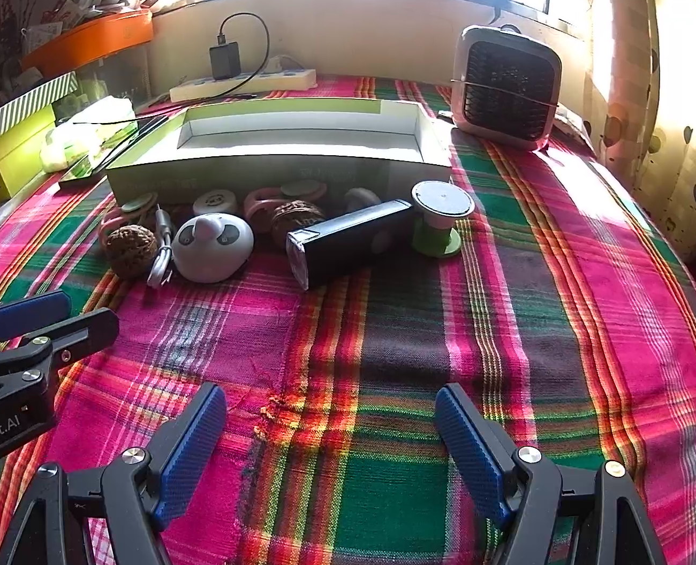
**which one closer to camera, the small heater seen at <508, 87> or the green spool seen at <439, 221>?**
The green spool

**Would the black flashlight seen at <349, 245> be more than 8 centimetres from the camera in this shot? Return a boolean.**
True

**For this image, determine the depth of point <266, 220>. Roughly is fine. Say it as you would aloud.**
Eighteen centimetres

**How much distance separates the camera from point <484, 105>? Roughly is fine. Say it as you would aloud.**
Twenty-nine centimetres

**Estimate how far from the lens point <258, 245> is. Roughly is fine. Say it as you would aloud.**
Eighteen centimetres

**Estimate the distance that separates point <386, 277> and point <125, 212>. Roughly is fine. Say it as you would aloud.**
Seventeen centimetres

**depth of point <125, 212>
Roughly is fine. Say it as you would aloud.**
Seventeen centimetres

